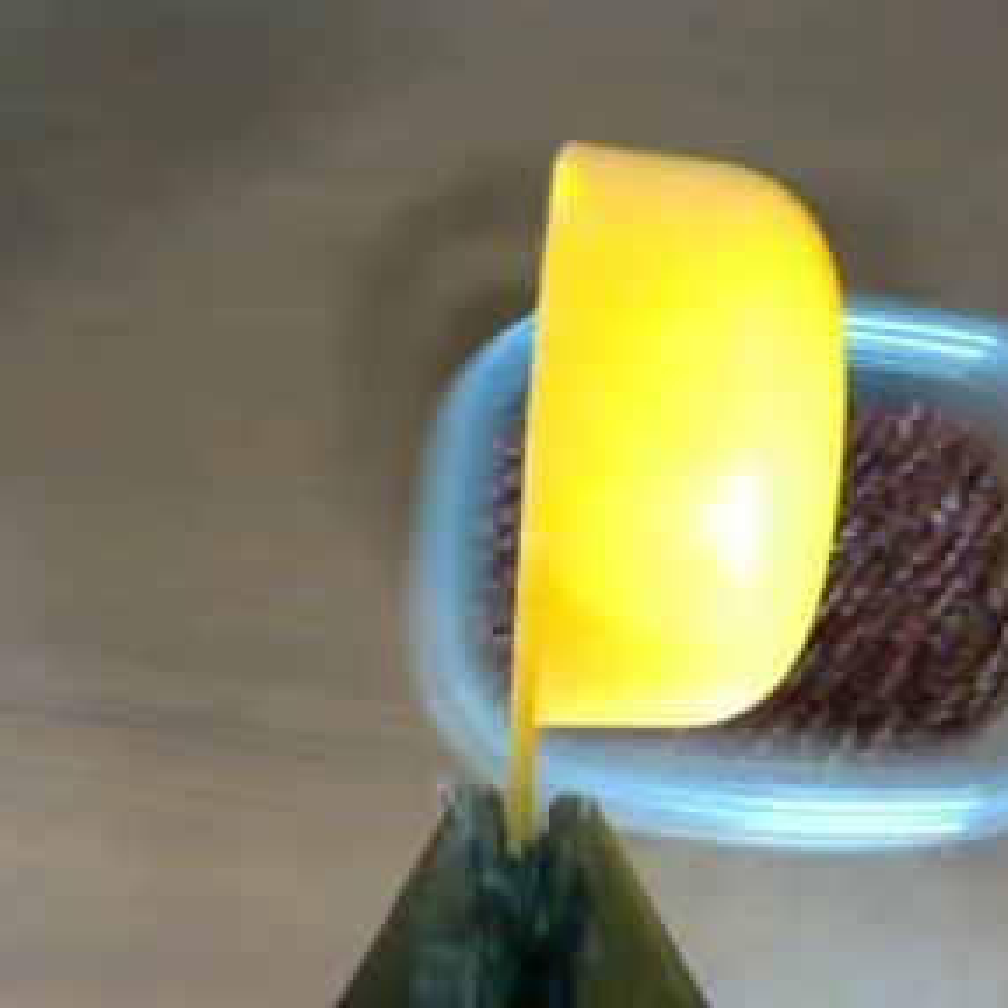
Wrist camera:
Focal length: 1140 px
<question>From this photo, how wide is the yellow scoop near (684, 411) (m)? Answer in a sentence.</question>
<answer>The yellow scoop near (684, 411) measures 0.030 metres across.</answer>
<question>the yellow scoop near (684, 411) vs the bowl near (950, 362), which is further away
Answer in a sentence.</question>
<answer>When the yellow scoop near (684, 411) and the bowl near (950, 362) are compared by camera distance, the farther is the bowl.</answer>
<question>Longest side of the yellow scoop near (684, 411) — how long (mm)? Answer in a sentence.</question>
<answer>The object referred to as the yellow scoop near (684, 411) is roughly 58 millimetres long.</answer>
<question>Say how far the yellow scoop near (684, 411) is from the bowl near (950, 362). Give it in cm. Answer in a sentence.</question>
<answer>The yellow scoop near (684, 411) and the bowl near (950, 362) are 19.0 centimetres apart.</answer>
